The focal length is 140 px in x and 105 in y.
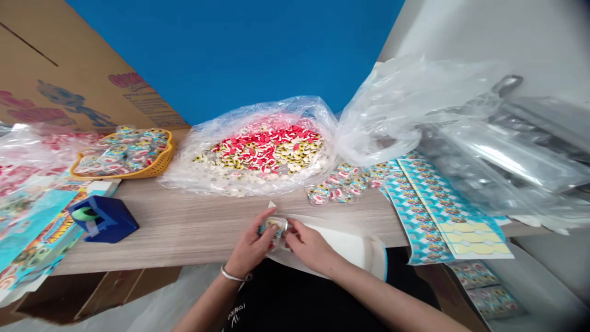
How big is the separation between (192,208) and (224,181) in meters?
0.130

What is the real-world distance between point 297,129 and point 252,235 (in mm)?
401

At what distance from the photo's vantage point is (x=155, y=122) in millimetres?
575

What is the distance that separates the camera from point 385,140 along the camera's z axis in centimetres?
54.0

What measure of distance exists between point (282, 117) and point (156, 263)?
0.588 metres

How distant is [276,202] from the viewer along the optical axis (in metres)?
0.411

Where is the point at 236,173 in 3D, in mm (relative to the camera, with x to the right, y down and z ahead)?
(-171, 32, 453)

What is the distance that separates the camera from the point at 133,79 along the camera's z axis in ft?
1.354

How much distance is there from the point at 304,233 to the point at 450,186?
0.471 metres

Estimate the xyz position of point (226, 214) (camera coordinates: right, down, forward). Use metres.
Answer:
(-0.176, 0.179, 0.396)

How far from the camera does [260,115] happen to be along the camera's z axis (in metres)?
0.441

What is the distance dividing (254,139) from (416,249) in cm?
58.6

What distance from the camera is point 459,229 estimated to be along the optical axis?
352 millimetres

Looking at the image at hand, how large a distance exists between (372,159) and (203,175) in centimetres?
52.5

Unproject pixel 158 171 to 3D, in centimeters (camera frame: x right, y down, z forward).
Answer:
(-40.1, 2.3, 43.7)

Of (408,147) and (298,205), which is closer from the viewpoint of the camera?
(298,205)

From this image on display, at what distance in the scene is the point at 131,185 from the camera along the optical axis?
1.484ft

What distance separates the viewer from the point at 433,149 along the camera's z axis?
44.8cm

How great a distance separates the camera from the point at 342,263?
0.235m

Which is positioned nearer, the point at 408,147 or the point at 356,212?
the point at 356,212
